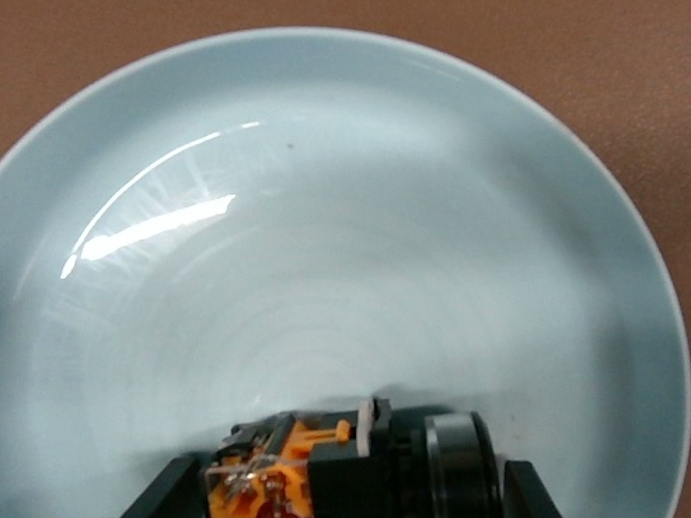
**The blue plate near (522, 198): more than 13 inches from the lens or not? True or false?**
false

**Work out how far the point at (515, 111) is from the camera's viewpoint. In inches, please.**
Around 5.0 inches.

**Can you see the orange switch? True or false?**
true

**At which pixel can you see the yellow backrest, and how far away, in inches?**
I don't see a yellow backrest.

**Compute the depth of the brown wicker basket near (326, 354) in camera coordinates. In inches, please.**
I can't spot any brown wicker basket.

